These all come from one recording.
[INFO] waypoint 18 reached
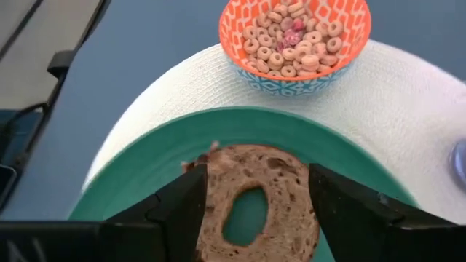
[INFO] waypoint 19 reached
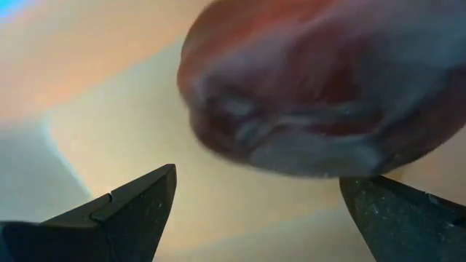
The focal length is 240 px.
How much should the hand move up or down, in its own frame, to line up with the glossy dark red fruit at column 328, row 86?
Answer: up: 4.5 centimetres
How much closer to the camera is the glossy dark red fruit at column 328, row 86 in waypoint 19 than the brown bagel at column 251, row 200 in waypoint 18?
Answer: 11.0 centimetres
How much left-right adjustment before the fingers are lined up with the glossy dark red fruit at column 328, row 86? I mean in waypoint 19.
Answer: right: 1.6 centimetres
